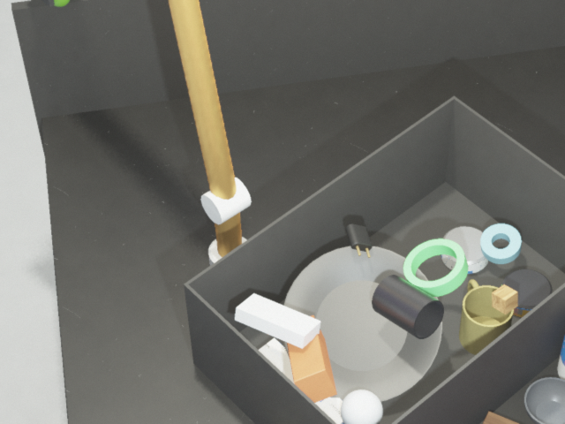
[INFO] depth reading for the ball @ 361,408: 2.18 m
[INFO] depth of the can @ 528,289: 2.40 m
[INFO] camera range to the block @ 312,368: 2.14 m
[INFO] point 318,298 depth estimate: 2.32 m
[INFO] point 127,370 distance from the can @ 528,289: 0.69 m
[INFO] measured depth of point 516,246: 2.42 m
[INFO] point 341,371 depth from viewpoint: 2.29 m
